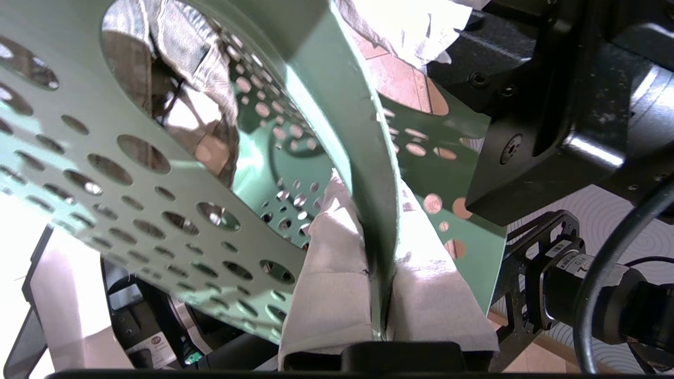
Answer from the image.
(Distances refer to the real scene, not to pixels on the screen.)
I'm wondering how far the spot at x=82, y=357 is from the spot at x=61, y=330. A rough figure will do.
Answer:
5 cm.
what is distance of the spot at x=82, y=357 to the camera
A rough figure will do.
Answer:
47 cm.
If I'm looking through this camera, how far away is the spot at x=61, y=330? A rough figure will do.
Answer:
47 cm.
